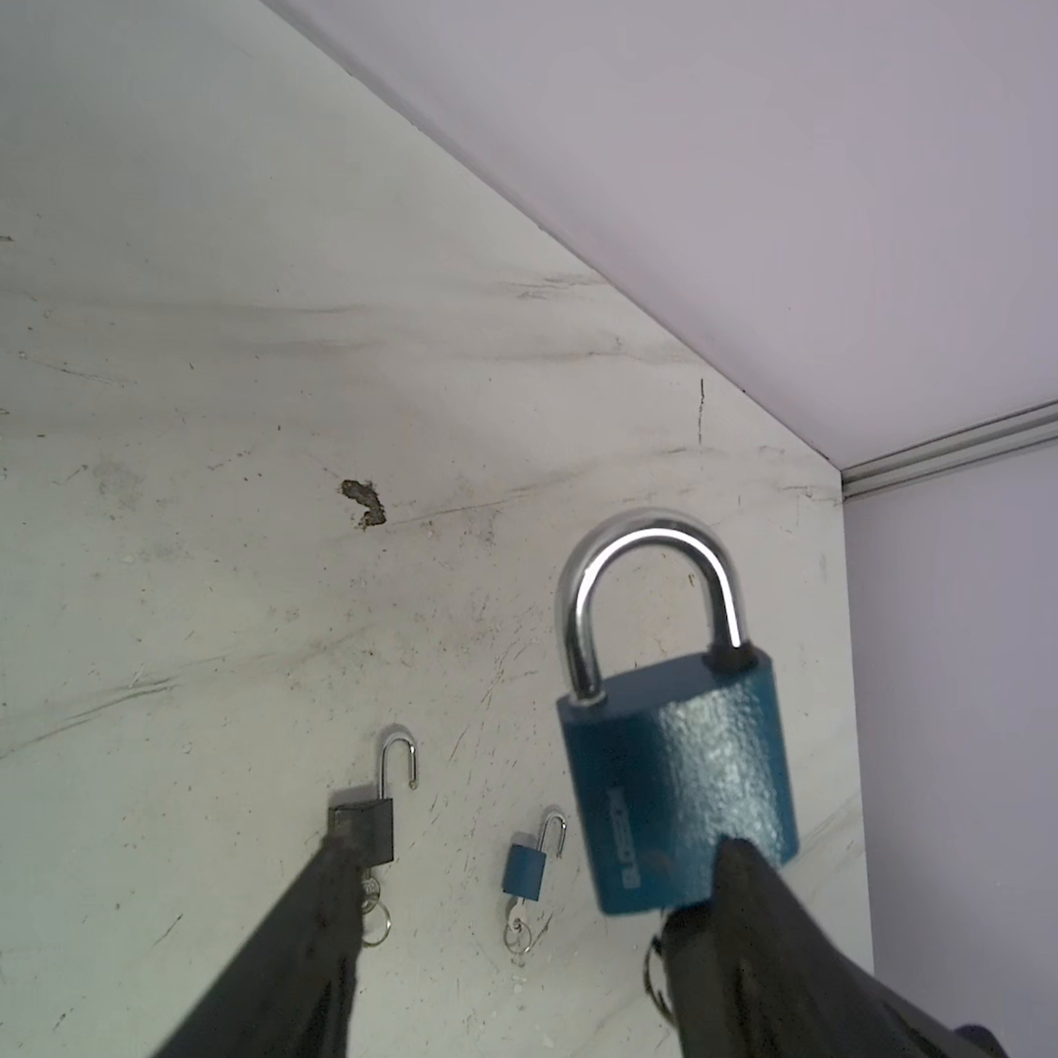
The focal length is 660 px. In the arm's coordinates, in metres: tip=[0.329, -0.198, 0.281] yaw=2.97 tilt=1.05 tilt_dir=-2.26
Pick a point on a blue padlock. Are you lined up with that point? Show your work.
Blue padlock: pixel (671, 729)
Spot straight below the gripper: (130, 828)
Error right in the image ≈ 0.019 m
Error up in the image ≈ 0.021 m
Image right, in the arm's axes = (cos(yaw), sin(yaw)) = (cos(2.97), sin(2.97)) = (-0.985, 0.171)
Image up, in the arm's axes = (-sin(yaw), cos(yaw)) = (-0.171, -0.985)
Move = error right × image right + error up × image up = 0.019 × (-0.985, 0.171) + 0.021 × (-0.171, -0.985) = (-0.022, -0.017) m
Goal = tip + move = (0.329, -0.198) + (-0.022, -0.017) = (0.307, -0.215) m
Length of the move = √((-0.022)² + (-0.017)²) = 0.028 m
Lined up (within 0.02 m)? 0.028 ≥ 0.02, so no
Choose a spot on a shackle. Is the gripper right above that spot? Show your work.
Shackle: pixel (730, 644)
Spot straight below the gripper: (130, 828)
Error right in the image ≈ 0.024 m
Error up in the image ≈ 0.033 m
Image right, in the arm's axes = (cos(yaw), sin(yaw)) = (cos(2.97), sin(2.97)) = (-0.985, 0.171)
Image up, in the arm's axes = (-sin(yaw), cos(yaw)) = (-0.171, -0.985)
Move = error right × image right + error up × image up = 0.024 × (-0.985, 0.171) + 0.033 × (-0.171, -0.985) = (-0.029, -0.028) m
Goal = tip + move = (0.329, -0.198) + (-0.029, -0.028) = (0.300, -0.226) m
Length of the move = √((-0.029)² + (-0.028)²) = 0.040 m
Lined up (within 0.02 m)? 0.040 ≥ 0.02, so no
